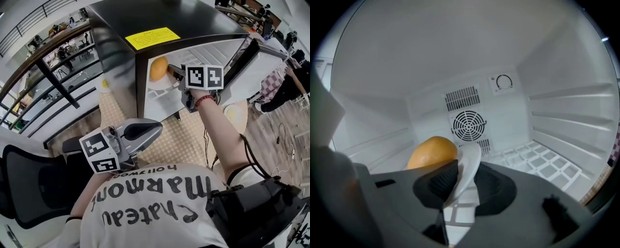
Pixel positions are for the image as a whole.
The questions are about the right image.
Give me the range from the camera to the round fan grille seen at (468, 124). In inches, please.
7.3in
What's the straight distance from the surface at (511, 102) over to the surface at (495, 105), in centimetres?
4.7cm
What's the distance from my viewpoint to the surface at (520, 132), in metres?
0.180m
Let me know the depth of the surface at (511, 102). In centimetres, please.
17.0cm
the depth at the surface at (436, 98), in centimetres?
18.3cm
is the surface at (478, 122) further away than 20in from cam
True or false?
false
